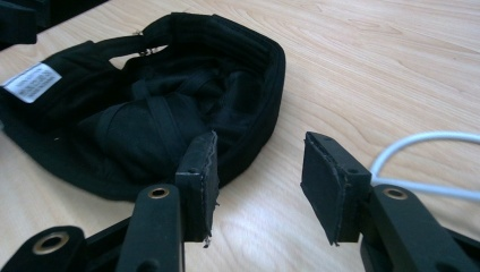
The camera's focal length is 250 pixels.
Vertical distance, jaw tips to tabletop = 69 mm.
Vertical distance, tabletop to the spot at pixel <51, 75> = 56 mm.
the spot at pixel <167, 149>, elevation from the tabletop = 27 mm.
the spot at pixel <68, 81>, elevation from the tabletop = 46 mm.
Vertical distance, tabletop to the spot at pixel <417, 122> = 0 mm.
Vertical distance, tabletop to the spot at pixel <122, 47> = 40 mm.
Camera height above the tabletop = 163 mm.
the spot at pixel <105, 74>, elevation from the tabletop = 35 mm.
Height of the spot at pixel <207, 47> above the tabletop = 30 mm.
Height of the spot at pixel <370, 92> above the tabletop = 0 mm.
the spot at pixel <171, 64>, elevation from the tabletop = 18 mm.
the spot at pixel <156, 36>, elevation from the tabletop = 41 mm.
